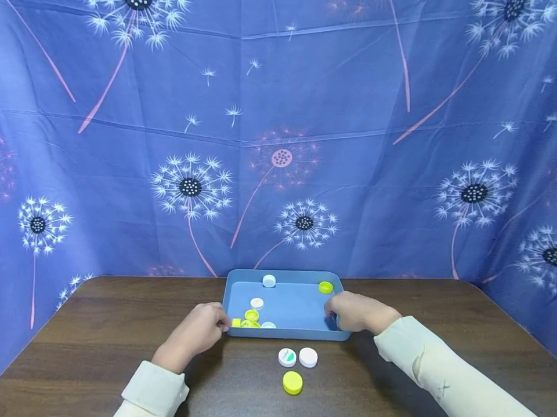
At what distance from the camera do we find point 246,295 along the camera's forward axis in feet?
2.14

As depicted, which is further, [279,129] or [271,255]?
[271,255]

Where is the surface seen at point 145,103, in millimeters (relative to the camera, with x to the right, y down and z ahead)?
(-255, -225, 488)

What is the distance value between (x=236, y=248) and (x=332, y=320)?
0.28 m

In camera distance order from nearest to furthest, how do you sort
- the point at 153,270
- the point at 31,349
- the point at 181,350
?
the point at 181,350 → the point at 31,349 → the point at 153,270

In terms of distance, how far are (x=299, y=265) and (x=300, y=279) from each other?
40mm

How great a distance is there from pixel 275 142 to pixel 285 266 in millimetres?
352

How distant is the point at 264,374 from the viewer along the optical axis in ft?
1.57

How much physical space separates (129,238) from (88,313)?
202 mm

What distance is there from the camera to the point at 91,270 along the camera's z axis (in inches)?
26.18

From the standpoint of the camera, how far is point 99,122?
494 millimetres

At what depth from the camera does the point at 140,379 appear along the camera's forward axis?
35.6 cm

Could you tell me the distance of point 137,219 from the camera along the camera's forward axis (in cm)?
59.8

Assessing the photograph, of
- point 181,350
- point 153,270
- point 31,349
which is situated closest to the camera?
point 181,350

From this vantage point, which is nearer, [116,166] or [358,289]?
[116,166]

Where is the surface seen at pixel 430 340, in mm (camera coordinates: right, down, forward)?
(207, 202, 404)

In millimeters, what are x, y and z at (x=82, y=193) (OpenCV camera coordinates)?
(-447, -37, 561)

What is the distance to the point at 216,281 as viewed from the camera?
688mm

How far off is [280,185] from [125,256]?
1.461 ft

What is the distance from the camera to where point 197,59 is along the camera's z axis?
46.5cm

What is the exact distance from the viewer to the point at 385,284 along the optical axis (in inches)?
28.26

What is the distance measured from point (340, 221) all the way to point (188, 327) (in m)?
0.41
